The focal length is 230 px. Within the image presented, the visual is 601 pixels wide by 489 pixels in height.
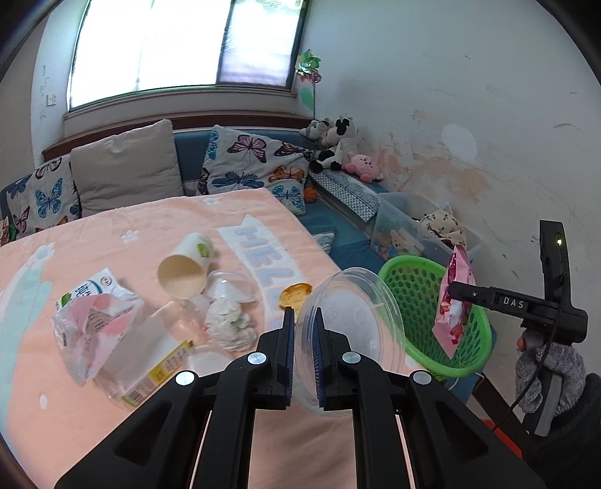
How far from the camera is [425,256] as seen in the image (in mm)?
751

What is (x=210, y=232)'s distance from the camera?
41.6 cm

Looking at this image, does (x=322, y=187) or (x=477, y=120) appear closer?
(x=477, y=120)

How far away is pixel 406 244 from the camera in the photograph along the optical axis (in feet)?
2.70

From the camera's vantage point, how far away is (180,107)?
136.2 cm

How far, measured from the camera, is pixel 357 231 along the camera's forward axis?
1.12 meters

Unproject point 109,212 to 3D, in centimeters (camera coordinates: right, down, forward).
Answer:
(-46.0, -10.5, 41.0)

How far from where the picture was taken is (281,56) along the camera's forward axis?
1503 mm

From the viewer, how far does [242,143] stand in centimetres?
107.3

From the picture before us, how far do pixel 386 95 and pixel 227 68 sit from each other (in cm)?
134.2

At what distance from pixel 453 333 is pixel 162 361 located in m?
0.30

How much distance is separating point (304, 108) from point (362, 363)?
2052 mm

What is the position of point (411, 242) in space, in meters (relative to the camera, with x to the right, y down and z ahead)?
(0.418, -0.052, 0.800)

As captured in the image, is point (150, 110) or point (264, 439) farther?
point (150, 110)

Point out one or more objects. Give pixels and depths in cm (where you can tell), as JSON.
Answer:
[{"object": "orange peel", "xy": [295, 293], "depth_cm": 30.5}, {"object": "basket", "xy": [420, 297], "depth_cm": 48.4}, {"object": "paper cup", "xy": [186, 267], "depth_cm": 26.2}, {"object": "clear plastic lid", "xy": [353, 320]}, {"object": "milk carton", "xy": [90, 290]}, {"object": "crumpled tissue", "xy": [227, 320], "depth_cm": 21.2}]

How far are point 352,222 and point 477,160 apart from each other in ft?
2.30

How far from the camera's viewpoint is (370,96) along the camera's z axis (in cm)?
109.0
